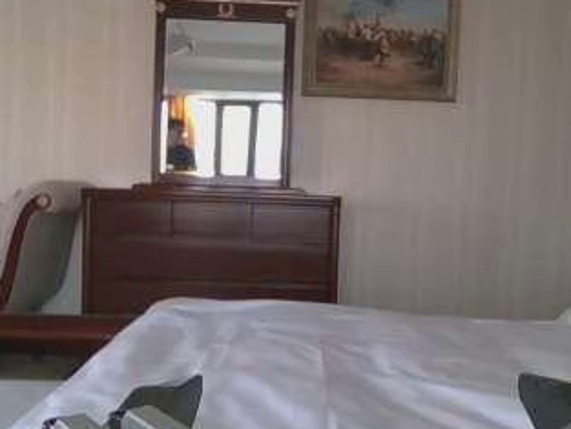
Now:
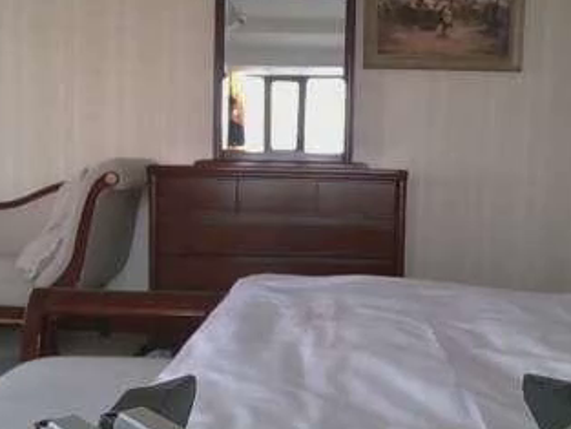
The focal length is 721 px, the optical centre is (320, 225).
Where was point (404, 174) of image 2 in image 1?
[338, 200]
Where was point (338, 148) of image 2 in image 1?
[275, 174]
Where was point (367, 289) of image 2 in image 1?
[275, 313]
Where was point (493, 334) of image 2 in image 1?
[382, 358]
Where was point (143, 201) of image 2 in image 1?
[78, 224]
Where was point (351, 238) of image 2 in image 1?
[285, 263]
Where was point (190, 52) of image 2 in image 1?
[130, 76]
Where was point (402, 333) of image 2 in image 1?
[291, 356]
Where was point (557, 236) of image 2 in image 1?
[490, 263]
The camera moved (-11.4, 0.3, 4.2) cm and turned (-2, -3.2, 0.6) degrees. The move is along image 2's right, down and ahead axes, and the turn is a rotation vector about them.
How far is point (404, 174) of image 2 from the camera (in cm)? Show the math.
In image 1: (338, 200)
Lens distortion: small
With the camera's turn undone = (338, 200) rotated by (2, 3.2, -0.6) degrees = (378, 174)
Disparity in x = 378 - 404 = -26 px
Pixels from centre = 378 - 320 = 58 px
Depth = (focal length × move right - pixels from centre × move ahead) / disparity = (721 × (-11.4) - 58 × 4.2) / (-26) = (-8219.4 - 243.6) / (-26) = -8463 / (-26) = 325.5 cm
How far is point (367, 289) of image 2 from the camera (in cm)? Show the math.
In image 1: (275, 313)
Lens distortion: small
With the camera's turn undone = (275, 313) rotated by (2, 3.2, -0.6) degrees = (316, 288)
Disparity in x = 316 - 367 = -51 px
Pixels from centre = 316 - 320 = -4 px
Depth = (focal length × move right - pixels from centre × move ahead) / disparity = (721 × (-11.4) - (-4) × 4.2) / (-51) = (-8219.4 - (-16.8)) / (-51) = -8202.6 / (-51) = 160.8 cm
